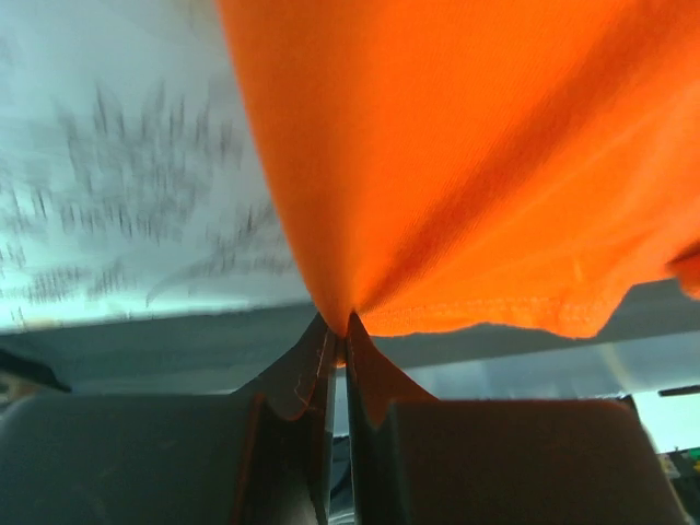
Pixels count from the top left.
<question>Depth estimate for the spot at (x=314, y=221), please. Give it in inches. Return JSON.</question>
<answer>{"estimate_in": 3.8}</answer>
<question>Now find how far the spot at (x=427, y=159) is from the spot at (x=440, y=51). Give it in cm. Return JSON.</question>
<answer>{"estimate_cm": 2.3}</answer>
